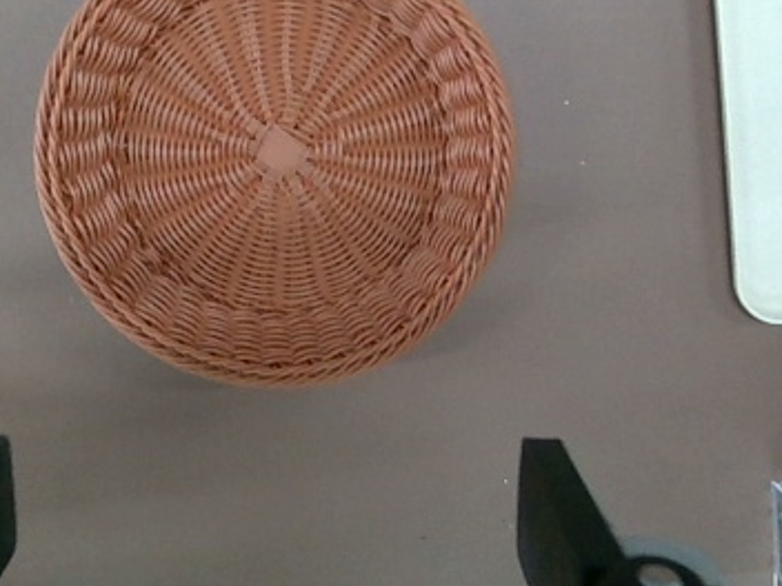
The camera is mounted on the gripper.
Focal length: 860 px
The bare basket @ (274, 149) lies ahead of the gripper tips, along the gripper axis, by 41.0 centimetres.
